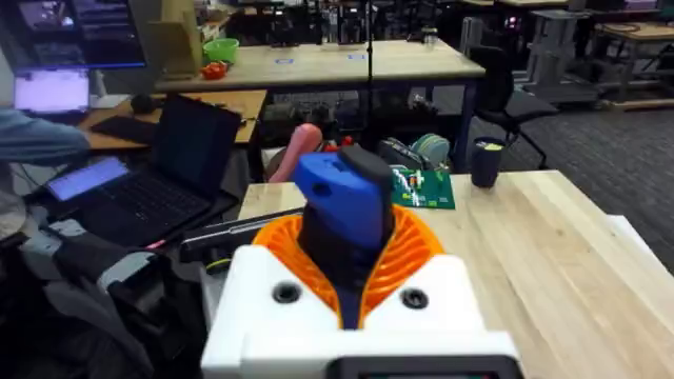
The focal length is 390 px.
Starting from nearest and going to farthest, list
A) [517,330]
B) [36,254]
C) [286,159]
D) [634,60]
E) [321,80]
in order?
[36,254], [517,330], [286,159], [321,80], [634,60]

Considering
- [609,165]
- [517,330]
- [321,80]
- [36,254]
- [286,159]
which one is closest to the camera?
[36,254]

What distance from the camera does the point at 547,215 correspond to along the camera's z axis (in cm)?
80.7

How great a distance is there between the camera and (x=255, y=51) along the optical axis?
2.790 m

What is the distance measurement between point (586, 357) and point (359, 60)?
2.206 metres

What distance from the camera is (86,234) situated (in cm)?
47.8

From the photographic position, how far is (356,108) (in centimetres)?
299.7

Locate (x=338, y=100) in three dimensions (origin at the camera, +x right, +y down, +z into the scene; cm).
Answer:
(-2.6, -71.7, 330.3)

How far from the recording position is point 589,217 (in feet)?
2.609

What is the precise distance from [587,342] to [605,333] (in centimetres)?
3.7

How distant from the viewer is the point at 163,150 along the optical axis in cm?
104.4

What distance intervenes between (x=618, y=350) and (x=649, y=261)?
23.6 centimetres

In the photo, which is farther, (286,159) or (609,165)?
(609,165)

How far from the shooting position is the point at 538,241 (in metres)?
0.736

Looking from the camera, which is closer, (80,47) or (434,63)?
(80,47)

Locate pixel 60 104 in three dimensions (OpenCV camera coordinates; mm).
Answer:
(-1269, -359, 1736)

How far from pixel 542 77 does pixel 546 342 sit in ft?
12.453

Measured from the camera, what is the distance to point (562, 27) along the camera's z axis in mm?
3443

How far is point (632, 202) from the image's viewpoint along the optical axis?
7.537 feet

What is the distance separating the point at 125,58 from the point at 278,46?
4.289 ft

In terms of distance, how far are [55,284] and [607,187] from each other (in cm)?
283.0

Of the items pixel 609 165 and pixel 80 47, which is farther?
pixel 609 165

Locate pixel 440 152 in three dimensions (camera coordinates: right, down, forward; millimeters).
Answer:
(308, -99, 1199)
